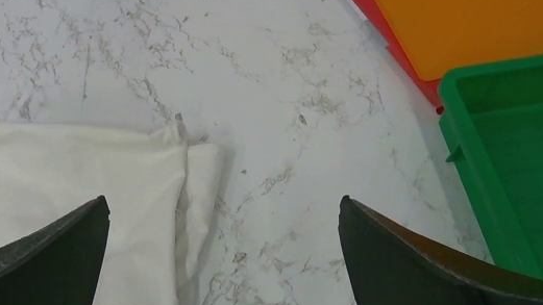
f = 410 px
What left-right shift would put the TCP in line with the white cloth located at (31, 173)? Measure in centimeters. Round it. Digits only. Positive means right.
-18
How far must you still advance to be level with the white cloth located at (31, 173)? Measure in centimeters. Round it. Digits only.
16
